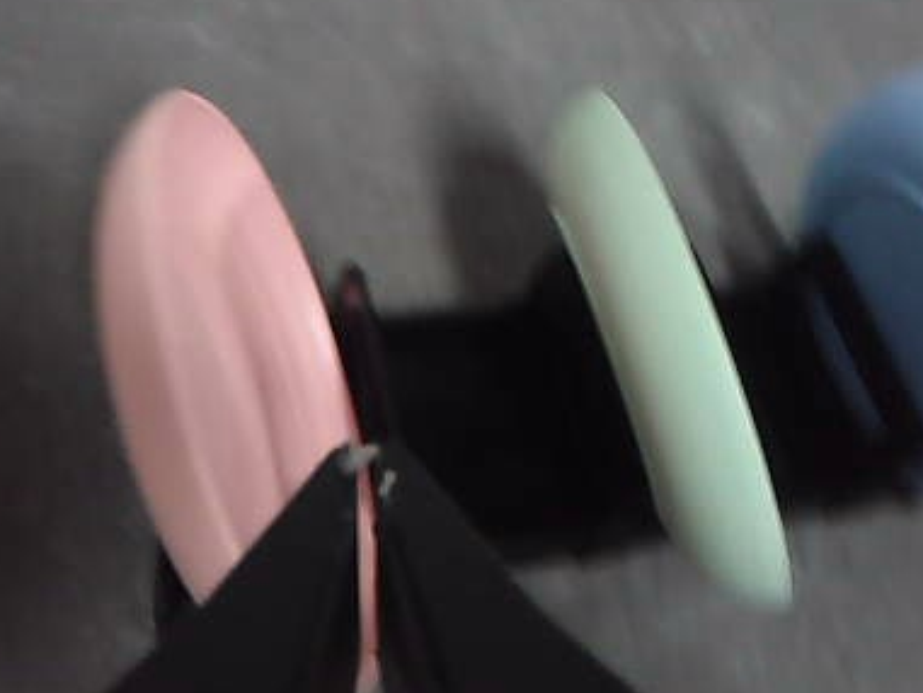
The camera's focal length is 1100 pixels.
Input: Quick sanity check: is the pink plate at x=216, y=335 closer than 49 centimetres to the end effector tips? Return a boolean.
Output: True
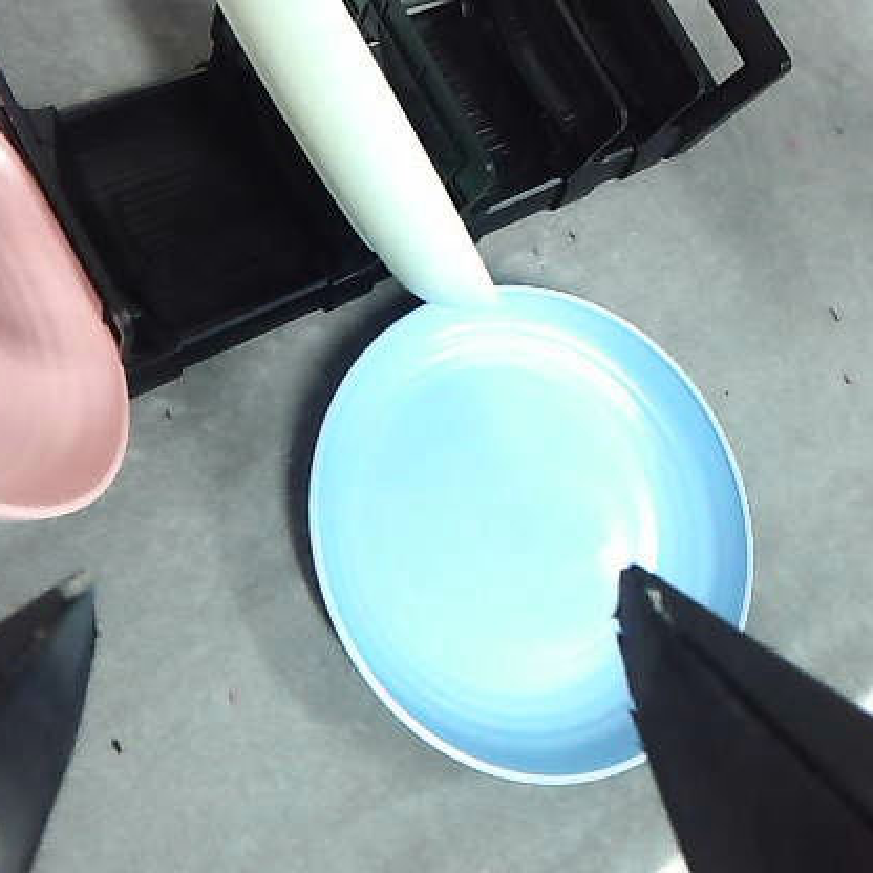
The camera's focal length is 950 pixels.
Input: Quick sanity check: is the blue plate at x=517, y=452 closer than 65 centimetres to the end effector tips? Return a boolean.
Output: True
